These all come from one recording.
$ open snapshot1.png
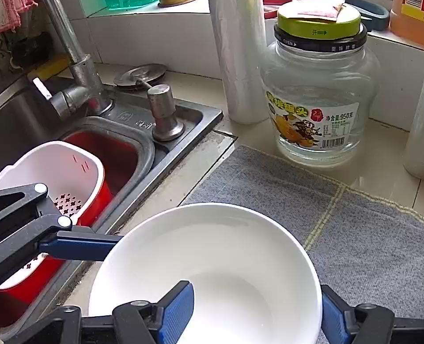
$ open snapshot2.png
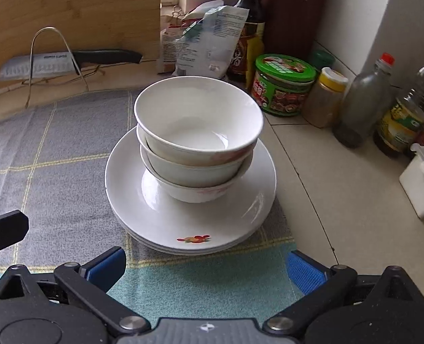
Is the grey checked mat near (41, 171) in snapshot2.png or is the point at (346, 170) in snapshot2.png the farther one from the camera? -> the point at (346, 170) in snapshot2.png
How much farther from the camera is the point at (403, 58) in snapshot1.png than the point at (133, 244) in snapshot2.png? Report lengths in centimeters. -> 4.0 cm
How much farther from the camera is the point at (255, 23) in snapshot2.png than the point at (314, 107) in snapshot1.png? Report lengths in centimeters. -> 11.4 cm
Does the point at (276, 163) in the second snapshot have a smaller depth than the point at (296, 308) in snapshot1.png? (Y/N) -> N
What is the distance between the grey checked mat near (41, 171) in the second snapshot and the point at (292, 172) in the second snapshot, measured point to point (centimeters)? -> 34.7 cm
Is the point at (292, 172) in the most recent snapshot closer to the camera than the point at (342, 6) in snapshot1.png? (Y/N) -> N
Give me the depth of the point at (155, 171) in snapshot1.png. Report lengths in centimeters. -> 34.5 cm
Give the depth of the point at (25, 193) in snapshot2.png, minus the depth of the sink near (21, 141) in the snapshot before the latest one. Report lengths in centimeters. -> -35.2 cm
